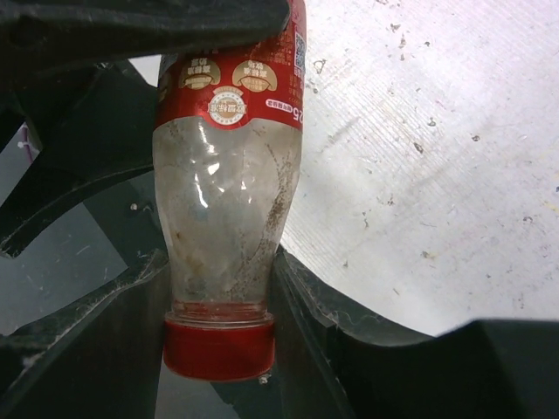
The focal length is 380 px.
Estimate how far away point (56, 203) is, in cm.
15.9
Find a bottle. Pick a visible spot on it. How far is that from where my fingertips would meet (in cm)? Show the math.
Where the fingertips would meet: pixel (219, 255), depth ≈ 14.9 cm
Bottle: pixel (228, 131), depth ≈ 11.9 cm
Ahead = object depth - fingertip depth = 11.9 - 14.9 = -3.0 cm
Right of the fingertips ≈ 0.3 cm
Down from the fingertips ≈ -4.2 cm
Straight-line distance = √(ahead² + right² + down²) = √((-3.0)² + 0.3² + (-4.2)²) = 5.2 cm
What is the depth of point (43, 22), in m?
0.086
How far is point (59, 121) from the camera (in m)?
0.165
